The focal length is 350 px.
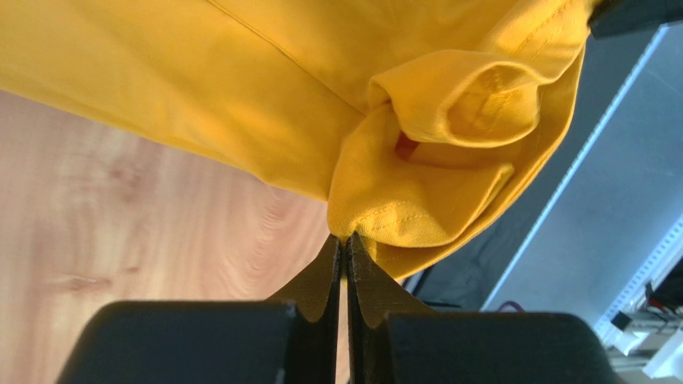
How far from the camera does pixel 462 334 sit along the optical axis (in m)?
0.032

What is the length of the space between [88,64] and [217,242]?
145 millimetres

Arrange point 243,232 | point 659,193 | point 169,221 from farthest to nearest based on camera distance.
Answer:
point 659,193 > point 243,232 > point 169,221

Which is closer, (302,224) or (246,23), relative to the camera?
(246,23)

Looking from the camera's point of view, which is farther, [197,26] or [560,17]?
[197,26]

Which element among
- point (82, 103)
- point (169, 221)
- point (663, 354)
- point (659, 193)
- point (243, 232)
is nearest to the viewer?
point (82, 103)

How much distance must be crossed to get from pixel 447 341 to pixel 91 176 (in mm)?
257

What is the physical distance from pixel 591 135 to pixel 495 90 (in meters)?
0.314

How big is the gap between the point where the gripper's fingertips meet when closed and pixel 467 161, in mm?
71

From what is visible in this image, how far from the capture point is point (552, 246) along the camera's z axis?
45.3 centimetres

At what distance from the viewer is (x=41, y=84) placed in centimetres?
18.6

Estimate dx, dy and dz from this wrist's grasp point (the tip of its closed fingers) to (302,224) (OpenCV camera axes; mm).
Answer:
(-37, 6, 149)

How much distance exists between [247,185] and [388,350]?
24.3 centimetres

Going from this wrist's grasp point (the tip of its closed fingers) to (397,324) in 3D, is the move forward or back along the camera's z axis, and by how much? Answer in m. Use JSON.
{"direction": "back", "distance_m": 0.117}

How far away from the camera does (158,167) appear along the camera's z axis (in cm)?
23.3

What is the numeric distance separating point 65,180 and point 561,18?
0.279 metres

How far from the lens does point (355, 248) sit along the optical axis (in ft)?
0.393

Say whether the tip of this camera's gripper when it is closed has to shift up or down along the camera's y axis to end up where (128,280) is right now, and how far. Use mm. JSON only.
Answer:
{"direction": "down", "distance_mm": 46}

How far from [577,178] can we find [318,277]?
425mm

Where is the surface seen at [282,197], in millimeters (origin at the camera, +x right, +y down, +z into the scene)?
(-51, 1, 278)

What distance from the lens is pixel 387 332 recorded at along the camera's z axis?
0.034m

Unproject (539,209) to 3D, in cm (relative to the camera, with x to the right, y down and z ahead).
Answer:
(22.9, 1.6, 40.8)

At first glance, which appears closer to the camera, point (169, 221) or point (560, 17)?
point (560, 17)

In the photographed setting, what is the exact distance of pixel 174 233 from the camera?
0.258 metres

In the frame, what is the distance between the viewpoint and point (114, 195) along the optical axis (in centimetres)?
23.1

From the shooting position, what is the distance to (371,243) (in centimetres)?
14.1

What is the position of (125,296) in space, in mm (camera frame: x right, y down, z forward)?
(-171, 79, 266)
